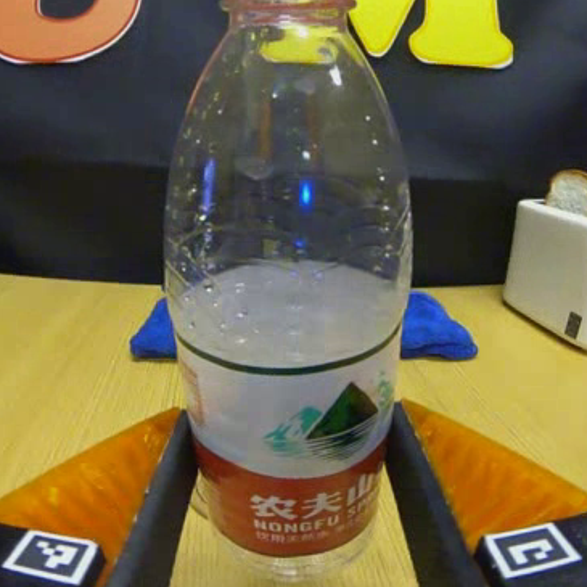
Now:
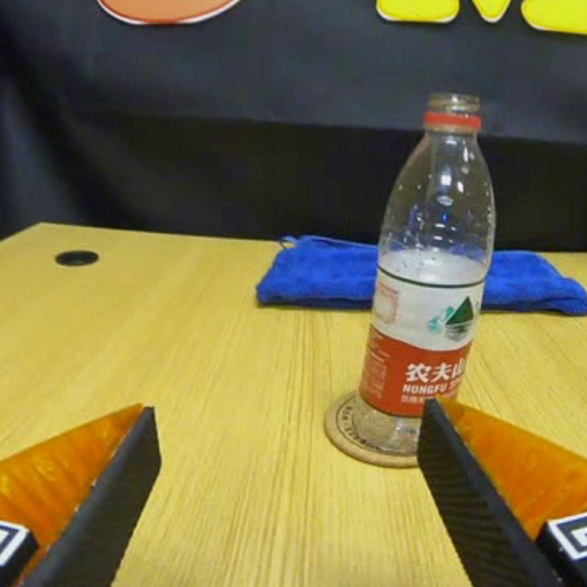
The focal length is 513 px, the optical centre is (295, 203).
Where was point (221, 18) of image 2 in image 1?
[101, 57]
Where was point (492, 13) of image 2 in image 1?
[378, 47]
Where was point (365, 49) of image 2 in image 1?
[245, 87]
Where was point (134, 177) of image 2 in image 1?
[18, 221]
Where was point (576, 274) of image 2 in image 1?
[464, 313]
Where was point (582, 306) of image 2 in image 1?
[467, 351]
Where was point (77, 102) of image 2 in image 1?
out of view
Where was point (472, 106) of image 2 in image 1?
moved
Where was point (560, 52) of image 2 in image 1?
[449, 85]
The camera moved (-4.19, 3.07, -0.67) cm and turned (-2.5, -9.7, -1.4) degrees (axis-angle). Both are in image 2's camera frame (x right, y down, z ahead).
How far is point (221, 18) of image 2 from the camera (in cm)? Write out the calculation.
Match in image 1: (101, 57)
Lens distortion: too large to triangulate
Depth by eye: about 63.1 cm
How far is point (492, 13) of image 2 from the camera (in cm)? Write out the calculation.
Match in image 1: (378, 47)
Lens distortion: too large to triangulate
Depth by eye: about 57.4 cm
